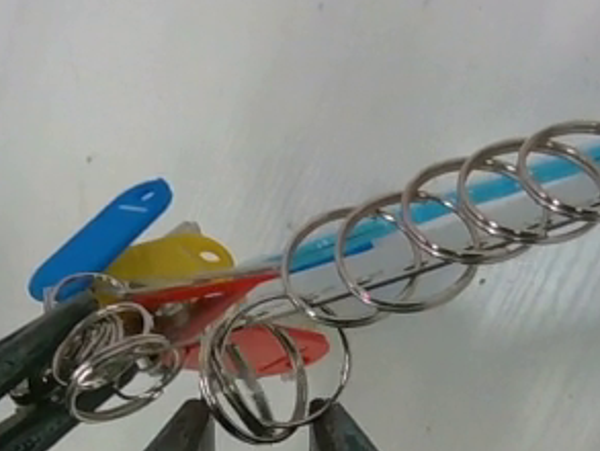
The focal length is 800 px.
How much farther than pixel (435,74) is pixel (3,99) from the camera?
Answer:
13.0 centimeters
How much farther than pixel (275,308) is pixel (123,87) from the camera?
Answer:
18.2 centimeters
Distance of pixel (420,152) from the lens?
Answer:
27.2 centimeters
Depth estimate for pixel (285,97), please.
Answer:
30.7 centimeters
Give the 3D distance separating pixel (123,87) and pixel (420,152).
Answer:
14.9 centimeters
Tell me the distance between pixel (435,74) and pixel (275,308).
Answer:
13.0 centimeters
